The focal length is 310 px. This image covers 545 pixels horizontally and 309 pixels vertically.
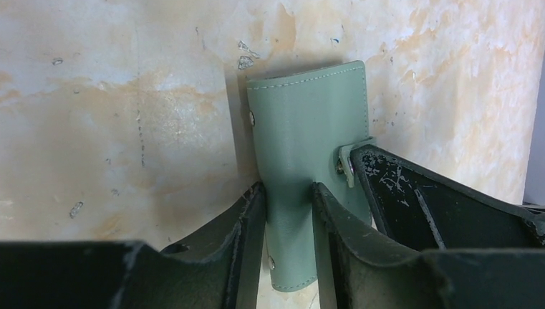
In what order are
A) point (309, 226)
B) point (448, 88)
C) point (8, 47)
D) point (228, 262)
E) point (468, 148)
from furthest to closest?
point (468, 148)
point (448, 88)
point (309, 226)
point (8, 47)
point (228, 262)

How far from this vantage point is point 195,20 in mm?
121

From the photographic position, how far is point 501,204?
127mm

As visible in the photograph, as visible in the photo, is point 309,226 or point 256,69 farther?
point 309,226

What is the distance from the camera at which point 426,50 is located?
22.0 centimetres

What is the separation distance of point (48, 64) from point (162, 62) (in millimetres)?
35

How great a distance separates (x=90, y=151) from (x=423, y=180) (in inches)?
5.55

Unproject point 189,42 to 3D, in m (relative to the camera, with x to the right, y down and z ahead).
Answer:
(-0.032, -0.044, 0.121)

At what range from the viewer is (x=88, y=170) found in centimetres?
11.0

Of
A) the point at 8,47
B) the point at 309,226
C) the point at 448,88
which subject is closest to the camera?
the point at 8,47

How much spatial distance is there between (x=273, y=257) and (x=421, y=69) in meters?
0.170

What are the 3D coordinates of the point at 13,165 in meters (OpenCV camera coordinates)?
(-0.080, 0.003, 0.098)

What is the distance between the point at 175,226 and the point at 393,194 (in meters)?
0.103

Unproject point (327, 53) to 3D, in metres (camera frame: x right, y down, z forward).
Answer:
(0.030, -0.054, 0.164)

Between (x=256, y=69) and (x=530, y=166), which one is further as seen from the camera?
(x=530, y=166)

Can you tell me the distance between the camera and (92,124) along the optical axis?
0.108 metres

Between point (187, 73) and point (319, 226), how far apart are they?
0.077 meters

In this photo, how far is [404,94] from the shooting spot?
21.4 centimetres

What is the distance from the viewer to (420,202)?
0.144 meters

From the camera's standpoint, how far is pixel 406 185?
14.9 cm

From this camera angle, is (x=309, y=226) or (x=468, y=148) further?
(x=468, y=148)

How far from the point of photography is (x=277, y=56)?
0.146 metres

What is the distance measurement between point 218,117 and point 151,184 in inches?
1.51
